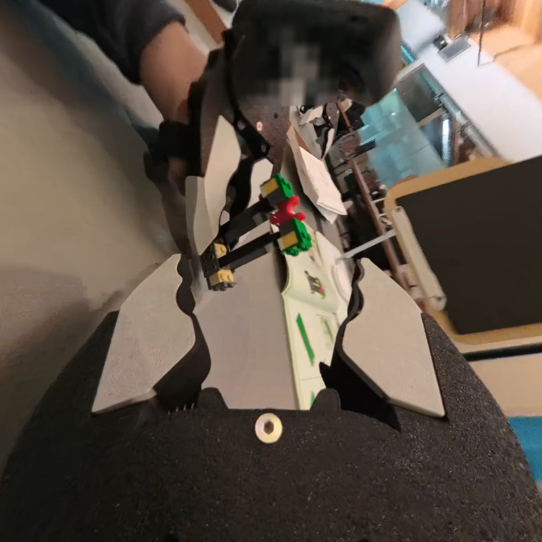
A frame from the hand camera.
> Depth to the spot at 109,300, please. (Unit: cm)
Around 13.1 centimeters.
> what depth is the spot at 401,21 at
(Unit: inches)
Depth: 176.3 inches.
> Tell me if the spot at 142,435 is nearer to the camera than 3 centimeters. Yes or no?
no
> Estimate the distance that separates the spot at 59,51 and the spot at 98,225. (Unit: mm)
Close to 137 millimeters.
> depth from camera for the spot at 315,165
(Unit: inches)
It's 22.6 inches away.
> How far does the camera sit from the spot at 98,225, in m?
That's 0.141 meters.
